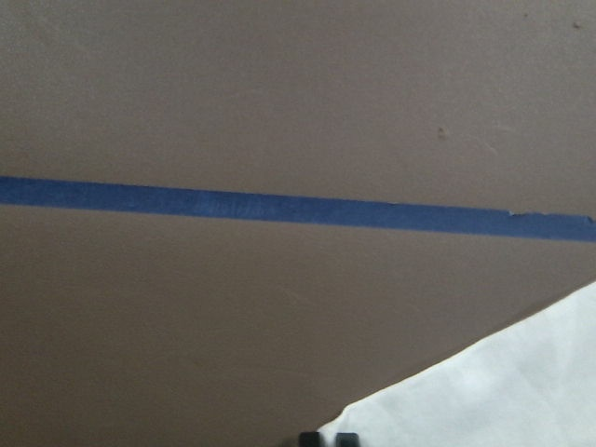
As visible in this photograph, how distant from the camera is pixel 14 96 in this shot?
6.24 inches

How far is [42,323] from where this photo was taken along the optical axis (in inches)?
6.04

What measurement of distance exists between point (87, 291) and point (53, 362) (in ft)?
0.09

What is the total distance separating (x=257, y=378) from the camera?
15.6 cm

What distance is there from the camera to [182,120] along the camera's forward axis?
161mm

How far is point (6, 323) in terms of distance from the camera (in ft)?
0.50

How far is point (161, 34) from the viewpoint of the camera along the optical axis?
162 millimetres

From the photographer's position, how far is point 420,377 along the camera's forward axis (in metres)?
0.16

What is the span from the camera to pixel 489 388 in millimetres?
158

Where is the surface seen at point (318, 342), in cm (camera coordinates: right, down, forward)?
(0.7, 4.2, 15.7)

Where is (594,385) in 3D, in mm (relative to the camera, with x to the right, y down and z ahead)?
(110, 59, 159)

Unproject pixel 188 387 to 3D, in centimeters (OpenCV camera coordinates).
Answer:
(-3.9, 5.8, 15.4)

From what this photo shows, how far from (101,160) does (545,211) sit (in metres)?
0.17

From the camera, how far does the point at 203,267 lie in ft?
0.52

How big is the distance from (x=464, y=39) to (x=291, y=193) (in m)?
0.09

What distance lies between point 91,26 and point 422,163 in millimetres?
134

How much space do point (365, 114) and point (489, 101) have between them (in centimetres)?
4.9

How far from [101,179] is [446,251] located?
13.0 centimetres
